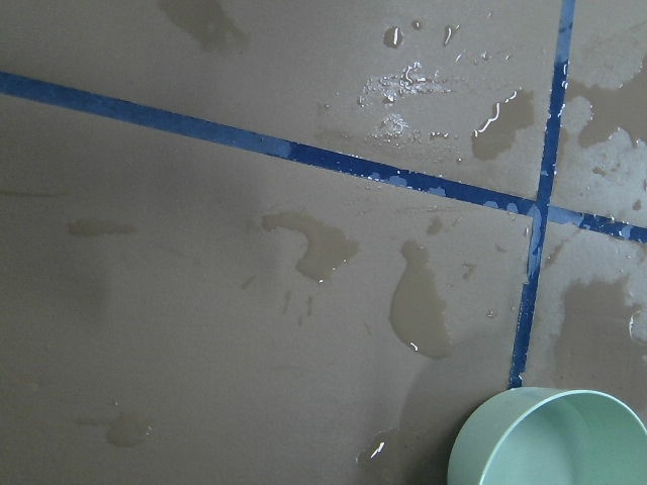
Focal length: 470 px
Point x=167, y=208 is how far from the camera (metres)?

Its depth is about 0.228 metres.

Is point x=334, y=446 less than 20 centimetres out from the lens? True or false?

false

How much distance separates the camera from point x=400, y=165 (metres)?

It's 0.263 metres away.

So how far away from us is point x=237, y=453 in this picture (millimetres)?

Estimated at 239 millimetres.

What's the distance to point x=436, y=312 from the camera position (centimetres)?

Estimated at 27.0 centimetres.

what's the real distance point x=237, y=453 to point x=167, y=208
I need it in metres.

roughly 0.128 metres

